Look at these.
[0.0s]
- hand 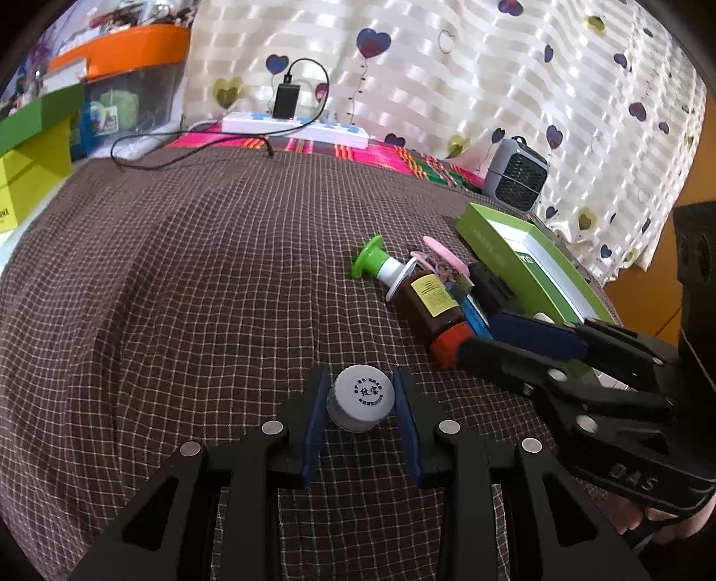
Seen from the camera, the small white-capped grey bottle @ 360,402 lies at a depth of eleven centimetres.
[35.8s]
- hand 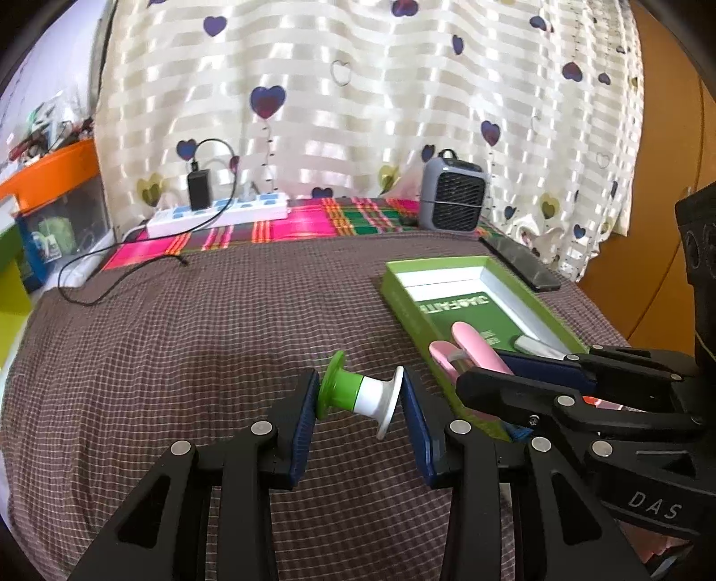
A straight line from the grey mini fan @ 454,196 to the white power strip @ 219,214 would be thirty-eight centimetres long.
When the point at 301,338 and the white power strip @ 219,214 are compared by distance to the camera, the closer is the point at 301,338.
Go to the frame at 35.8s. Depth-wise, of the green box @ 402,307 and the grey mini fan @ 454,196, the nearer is the green box.
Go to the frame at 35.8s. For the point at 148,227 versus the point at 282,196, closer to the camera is the point at 148,227.
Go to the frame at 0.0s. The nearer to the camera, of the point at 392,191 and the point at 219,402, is the point at 219,402.
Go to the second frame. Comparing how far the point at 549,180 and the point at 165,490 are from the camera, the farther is the point at 549,180.
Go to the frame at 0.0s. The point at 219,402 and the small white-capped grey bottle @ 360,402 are six centimetres apart.
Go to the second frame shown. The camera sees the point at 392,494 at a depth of fourteen centimetres.
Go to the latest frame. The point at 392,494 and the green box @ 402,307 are sixteen centimetres apart.
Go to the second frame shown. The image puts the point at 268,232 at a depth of thirty-nine centimetres.
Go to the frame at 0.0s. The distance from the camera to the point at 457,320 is fifteen centimetres.
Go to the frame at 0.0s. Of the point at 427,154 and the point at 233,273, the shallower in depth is the point at 233,273.
